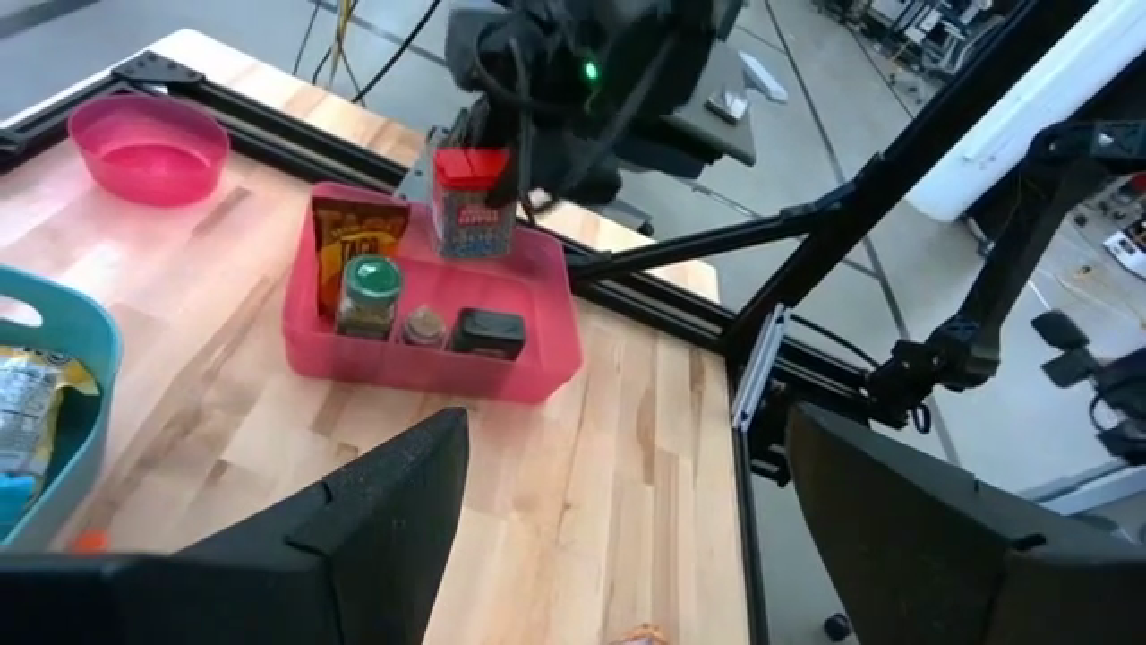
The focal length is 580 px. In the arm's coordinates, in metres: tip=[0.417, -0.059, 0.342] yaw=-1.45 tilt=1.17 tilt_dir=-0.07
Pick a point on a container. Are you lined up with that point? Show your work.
Container: at (475, 206)
Where the gripper would land if lowered vertically: below the picture
Gap right in the picture ≈ -0.016 m
Gap up in the picture ≈ 0.328 m
Picture right, in the arm's axes = (cos(yaw), sin(yaw)) = (cos(-1.45), sin(-1.45)) = (0.121, -0.993)
Picture up, in the arm's axes = (-sin(yaw), cos(yaw)) = (0.993, 0.121)
Move = gap right × picture right + gap up × picture up = -0.016 × (0.121, -0.993) + 0.328 × (0.993, 0.121) = (0.324, 0.056) m
Goal = tip + move = (0.417, -0.059) + (0.324, 0.056) = (0.741, -0.003) m
Length of the move = √(0.324² + 0.056²) = 0.329 m
Lined up (within 0.02 m)? 0.329 ≥ 0.02, so no
